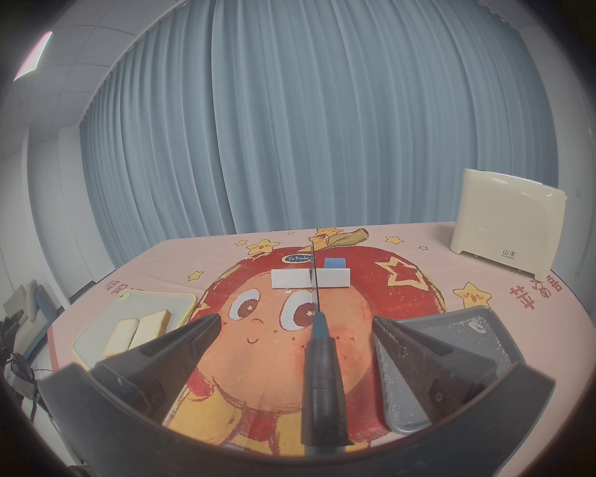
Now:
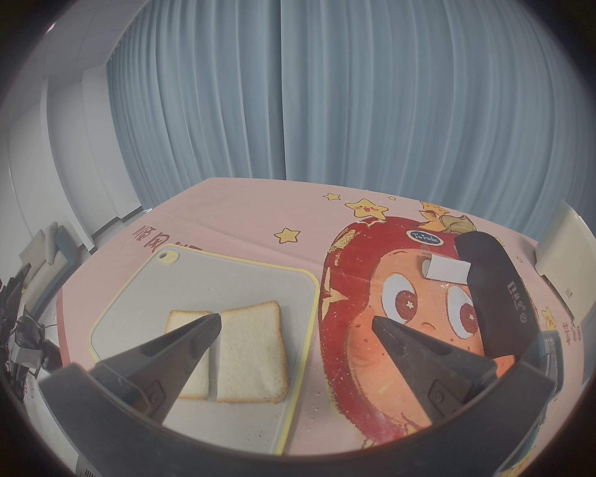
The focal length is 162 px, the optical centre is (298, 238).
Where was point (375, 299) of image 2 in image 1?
[226, 306]
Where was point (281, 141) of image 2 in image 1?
[227, 200]
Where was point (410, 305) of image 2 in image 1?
[250, 307]
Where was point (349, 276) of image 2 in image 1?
[217, 294]
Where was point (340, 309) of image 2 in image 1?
[202, 313]
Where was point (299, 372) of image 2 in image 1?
hidden
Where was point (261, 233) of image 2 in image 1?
[180, 276]
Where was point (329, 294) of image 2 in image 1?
[200, 306]
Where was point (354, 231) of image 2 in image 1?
[239, 265]
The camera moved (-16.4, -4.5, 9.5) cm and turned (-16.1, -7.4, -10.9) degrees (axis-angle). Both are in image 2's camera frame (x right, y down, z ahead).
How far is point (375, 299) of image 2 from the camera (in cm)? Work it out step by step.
Match in image 1: (226, 306)
Lens distortion: too large to triangulate
Depth by eye ≈ 14.8 cm
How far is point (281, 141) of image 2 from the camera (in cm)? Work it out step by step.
Match in image 1: (227, 200)
Lens distortion: too large to triangulate
Depth by eye ≈ 83.1 cm
